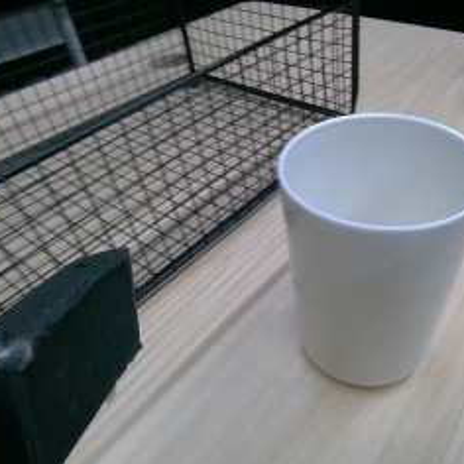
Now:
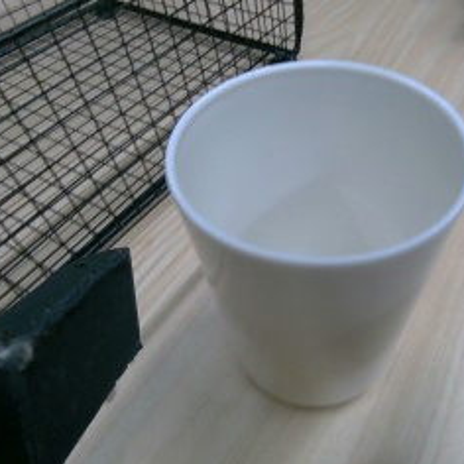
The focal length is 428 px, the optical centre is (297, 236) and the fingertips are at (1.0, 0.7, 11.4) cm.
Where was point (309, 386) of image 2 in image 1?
[361, 366]
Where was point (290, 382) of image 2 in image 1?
[345, 362]
